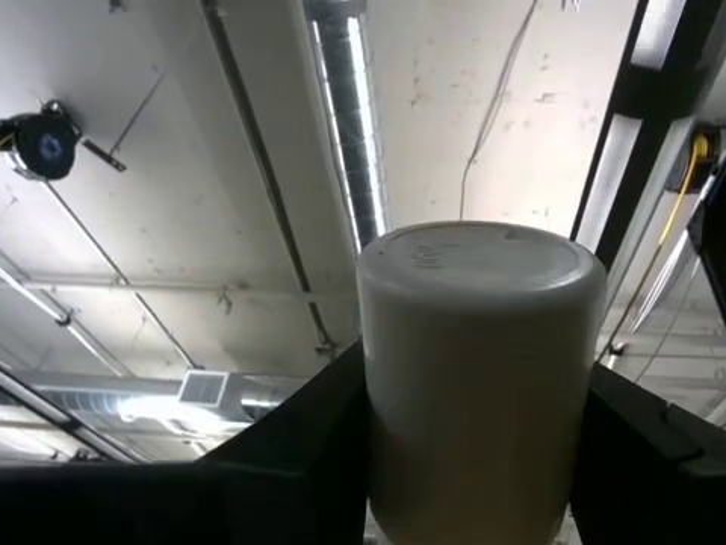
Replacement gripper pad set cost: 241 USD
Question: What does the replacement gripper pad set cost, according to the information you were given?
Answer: The replacement gripper pad set costs 241 USD.

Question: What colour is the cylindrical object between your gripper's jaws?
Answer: White or off-white

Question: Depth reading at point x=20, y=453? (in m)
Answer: 5.00 m

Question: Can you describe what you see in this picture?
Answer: I'm looking up past a smooth, rounded cylindrical object held between dark gripper jaws, with an industrial-style ceiling of pipes, ducting and a long light fixture above.

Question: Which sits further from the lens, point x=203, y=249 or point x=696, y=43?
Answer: point x=203, y=249

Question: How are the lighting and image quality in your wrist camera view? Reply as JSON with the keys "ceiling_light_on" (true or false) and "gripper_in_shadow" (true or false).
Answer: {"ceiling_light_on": true, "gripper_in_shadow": true}

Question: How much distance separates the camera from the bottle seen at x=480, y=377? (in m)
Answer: 0.07 m

